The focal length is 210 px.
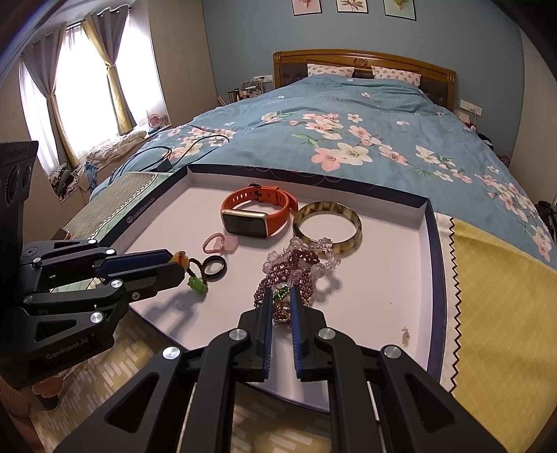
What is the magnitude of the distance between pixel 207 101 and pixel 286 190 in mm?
2818

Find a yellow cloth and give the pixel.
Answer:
(497, 313)

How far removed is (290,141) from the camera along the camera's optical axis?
0.461 m

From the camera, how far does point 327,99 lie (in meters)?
0.862

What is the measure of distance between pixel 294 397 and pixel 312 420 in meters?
0.019

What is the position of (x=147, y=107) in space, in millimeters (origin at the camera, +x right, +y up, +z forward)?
(-1596, 1614, 1826)

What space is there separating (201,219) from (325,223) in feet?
0.428

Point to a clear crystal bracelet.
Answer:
(313, 268)

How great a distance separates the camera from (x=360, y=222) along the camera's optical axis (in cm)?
18.1

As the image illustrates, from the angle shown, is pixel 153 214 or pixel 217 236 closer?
pixel 217 236

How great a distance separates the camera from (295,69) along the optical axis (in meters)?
1.623

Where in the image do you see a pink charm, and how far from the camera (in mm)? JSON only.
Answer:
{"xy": [219, 243], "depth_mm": 184}

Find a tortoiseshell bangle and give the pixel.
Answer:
[348, 215]

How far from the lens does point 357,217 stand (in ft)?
0.608

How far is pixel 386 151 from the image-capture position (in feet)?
1.567

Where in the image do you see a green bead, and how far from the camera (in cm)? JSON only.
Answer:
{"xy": [197, 285], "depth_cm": 15.4}

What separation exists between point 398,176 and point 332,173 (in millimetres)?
145

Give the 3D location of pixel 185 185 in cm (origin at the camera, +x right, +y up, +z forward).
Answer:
(-13.1, 7.8, 27.1)

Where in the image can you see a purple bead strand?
[295, 264]

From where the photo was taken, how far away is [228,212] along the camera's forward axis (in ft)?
0.596

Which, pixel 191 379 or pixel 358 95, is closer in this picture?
pixel 191 379

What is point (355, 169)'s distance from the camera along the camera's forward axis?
395mm

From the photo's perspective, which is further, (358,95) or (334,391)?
(358,95)
